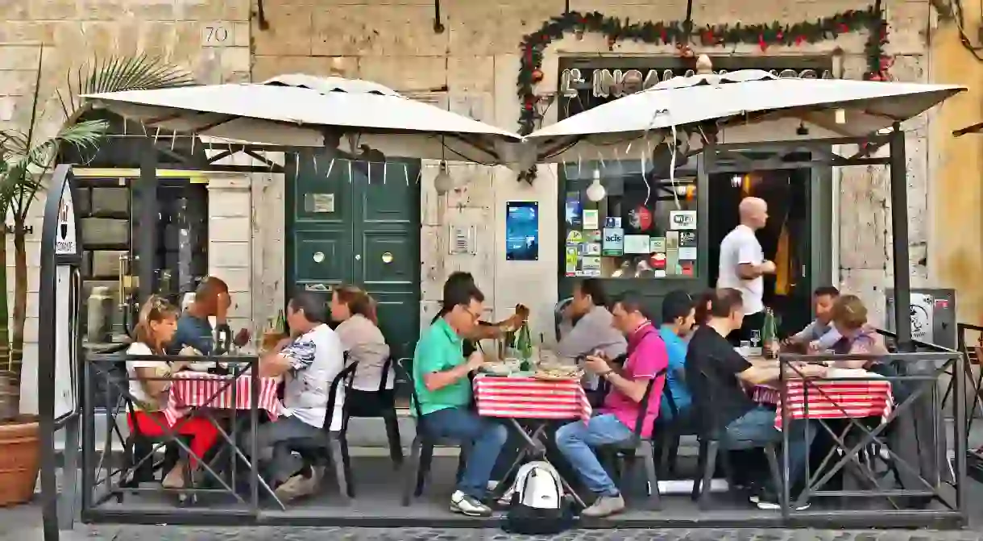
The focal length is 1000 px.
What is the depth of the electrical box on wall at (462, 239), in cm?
951.6
